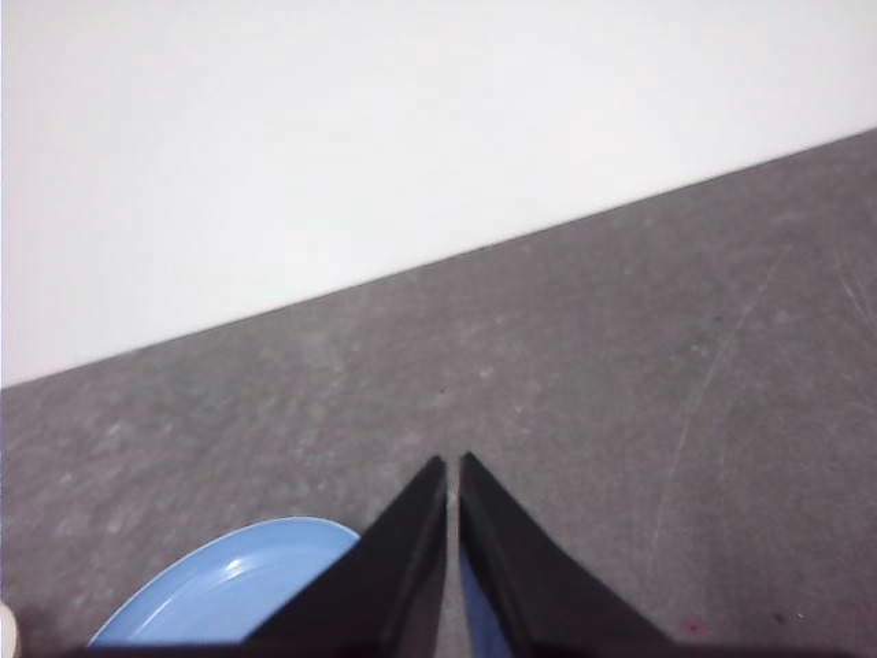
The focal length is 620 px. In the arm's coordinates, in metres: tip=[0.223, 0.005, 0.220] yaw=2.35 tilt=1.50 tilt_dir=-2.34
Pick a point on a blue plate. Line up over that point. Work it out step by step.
Blue plate: pixel (235, 591)
Going straight down, the gripper lands: below the image
Error right in the image ≈ -0.214 m
Error up in the image ≈ 0.186 m
Image right, in the arm's axes = (cos(yaw), sin(yaw)) = (cos(2.35), sin(2.35)) = (-0.703, 0.711)
Image up, in the arm's axes = (-sin(yaw), cos(yaw)) = (-0.711, -0.703)
Move = error right * image right + error up * image up = -0.214 * (-0.703, 0.711) + 0.186 * (-0.711, -0.703) = (0.018, -0.283) m
Goal = tip + move = (0.223, 0.005) + (0.018, -0.283) = (0.241, -0.278) m
Length of the move = sqrt(0.018^2 + (-0.283)^2) = 0.284 m
Lined up before the move (within 0.02 m)? 0.284 >= 0.02, so no
